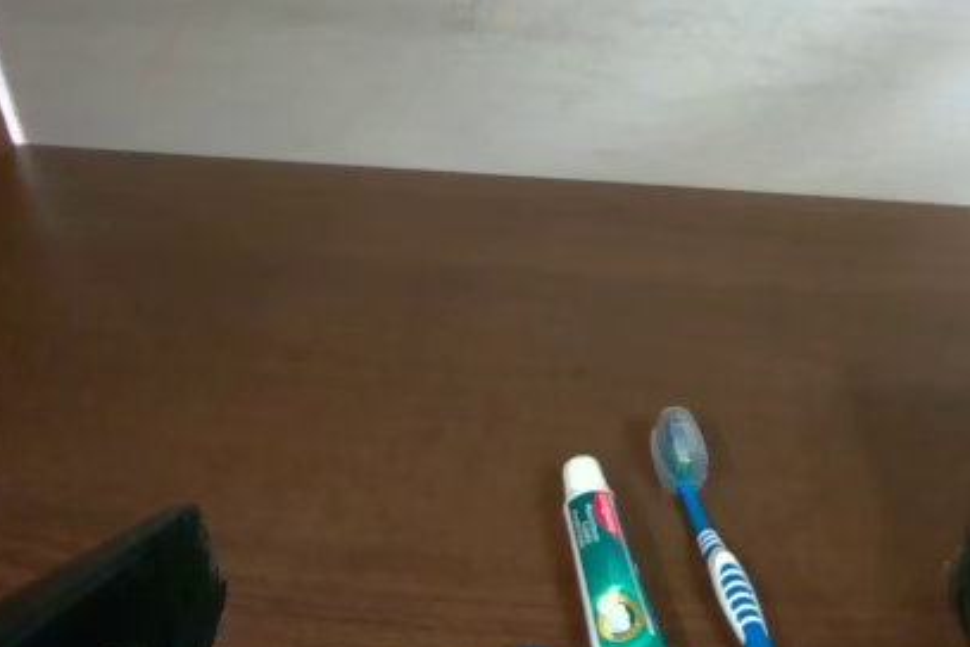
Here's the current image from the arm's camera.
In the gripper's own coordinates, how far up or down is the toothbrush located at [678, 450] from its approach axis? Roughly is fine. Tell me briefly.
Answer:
Move the gripper 14 cm down.
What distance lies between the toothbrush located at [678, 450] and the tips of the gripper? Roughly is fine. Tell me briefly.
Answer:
Approximately 24 cm.
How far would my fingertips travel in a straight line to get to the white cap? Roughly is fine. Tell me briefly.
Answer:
Around 22 cm, I'd say.
